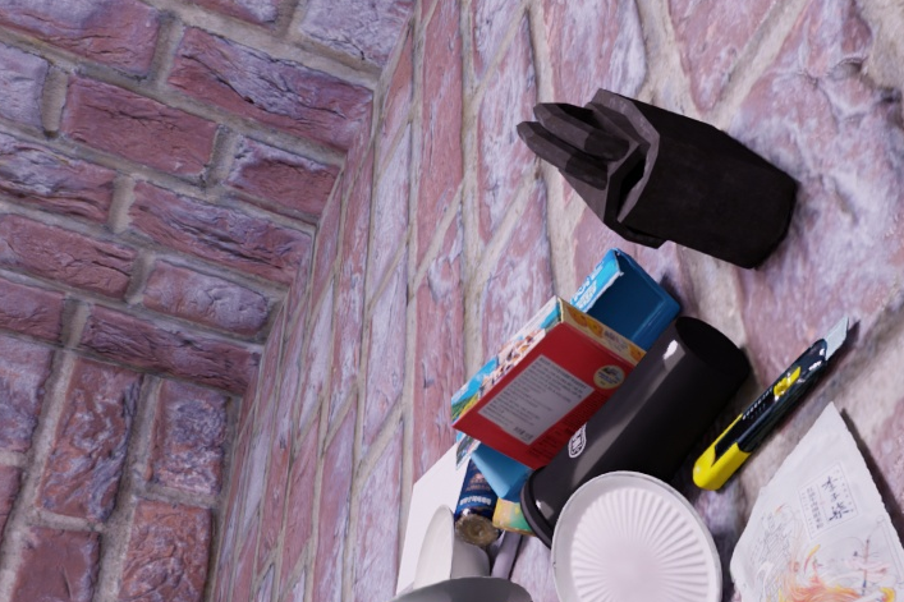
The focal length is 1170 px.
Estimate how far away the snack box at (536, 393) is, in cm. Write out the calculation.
Opposite edges: (601, 323), (484, 445)
Physical size across the view: about 14.4 cm
Size in pixels = sqrt((601 - 484)^2 + (445 - 323)^2) = 169 px
Distance = focal length * physical size / size in pixels = 1170 * 14.4 / 169 = 99.7 cm
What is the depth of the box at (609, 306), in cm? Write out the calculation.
Opposite edges: (643, 267), (474, 460)
Physical size across the view: about 23.4 cm
Size in pixels = sqrt((643 - 474)^2 + (460 - 267)^2) = 257 px
Distance = focal length * physical size / size in pixels = 1170 * 23.4 / 257 = 106.5 cm
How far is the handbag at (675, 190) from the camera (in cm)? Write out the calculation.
Opposite edges: (516, 130), (791, 222)
Physical size across the view: about 23.8 cm
Size in pixels = sqrt((791 - 516)^2 + (222 - 130)^2) = 290 px
Distance = focal length * physical size / size in pixels = 1170 * 23.8 / 290 = 96.0 cm
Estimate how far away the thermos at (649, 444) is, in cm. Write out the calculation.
Opposite edges: (733, 341), (544, 543)
Physical size across the view: about 22.4 cm
Size in pixels = sqrt((733 - 544)^2 + (543 - 341)^2) = 277 px
Distance = focal length * physical size / size in pixels = 1170 * 22.4 / 277 = 94.6 cm
